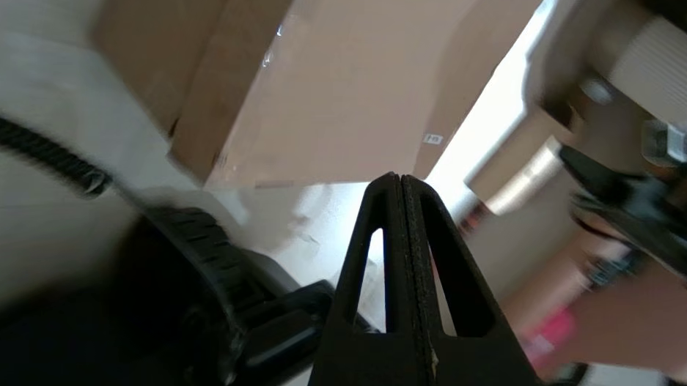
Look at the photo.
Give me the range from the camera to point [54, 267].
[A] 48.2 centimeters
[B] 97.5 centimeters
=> A
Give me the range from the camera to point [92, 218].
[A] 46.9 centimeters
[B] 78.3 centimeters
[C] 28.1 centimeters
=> A
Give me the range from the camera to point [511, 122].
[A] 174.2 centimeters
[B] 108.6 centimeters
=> B
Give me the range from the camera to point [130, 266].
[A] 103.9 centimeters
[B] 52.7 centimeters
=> B
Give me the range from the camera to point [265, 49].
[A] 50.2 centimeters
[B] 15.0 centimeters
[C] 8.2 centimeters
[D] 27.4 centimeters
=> D
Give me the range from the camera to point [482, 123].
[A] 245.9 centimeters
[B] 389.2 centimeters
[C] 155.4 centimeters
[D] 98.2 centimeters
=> D
